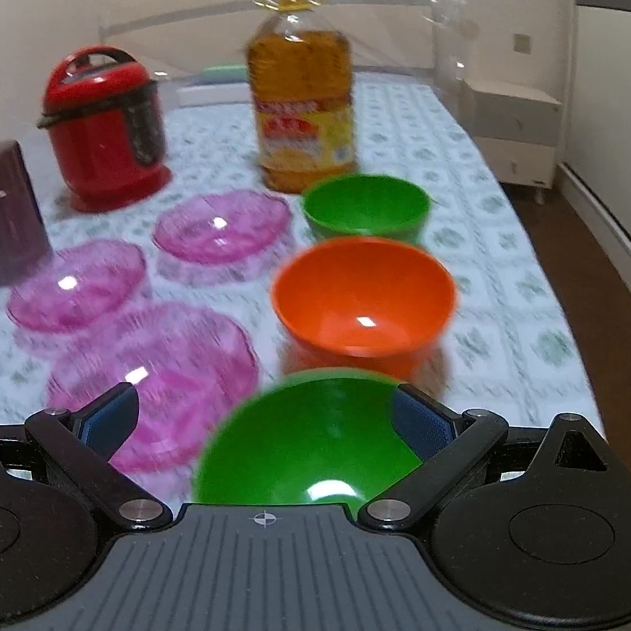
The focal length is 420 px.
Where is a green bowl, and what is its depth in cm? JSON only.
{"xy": [379, 206], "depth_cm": 51.4}
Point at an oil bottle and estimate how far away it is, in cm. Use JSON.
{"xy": [298, 60], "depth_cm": 55.2}
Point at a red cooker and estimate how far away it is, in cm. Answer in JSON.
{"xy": [100, 108], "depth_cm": 59.8}
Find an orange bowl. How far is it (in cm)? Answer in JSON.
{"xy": [370, 302], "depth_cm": 38.5}
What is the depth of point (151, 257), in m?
0.549
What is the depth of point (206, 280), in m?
0.491
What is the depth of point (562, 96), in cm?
150.2
